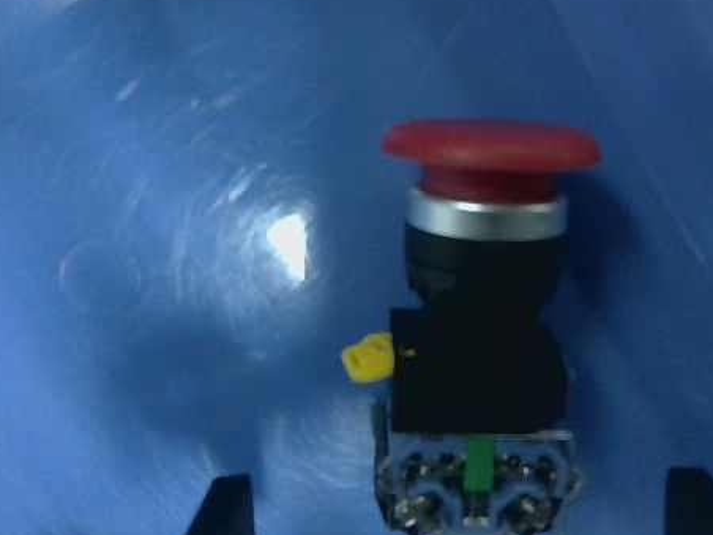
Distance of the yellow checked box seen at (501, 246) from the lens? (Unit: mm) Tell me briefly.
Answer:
No yellow checked box in view, so I can't say.
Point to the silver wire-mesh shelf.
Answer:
The camera can't see the silver wire-mesh shelf from here.
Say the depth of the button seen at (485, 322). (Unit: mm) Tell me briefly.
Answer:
The button seen at (485, 322) sits about 130 millimeters away.
